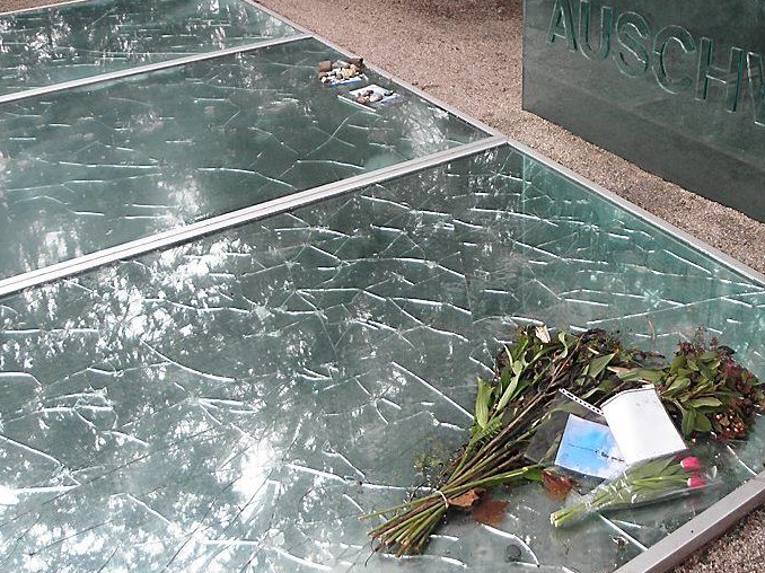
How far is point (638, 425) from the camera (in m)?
2.592
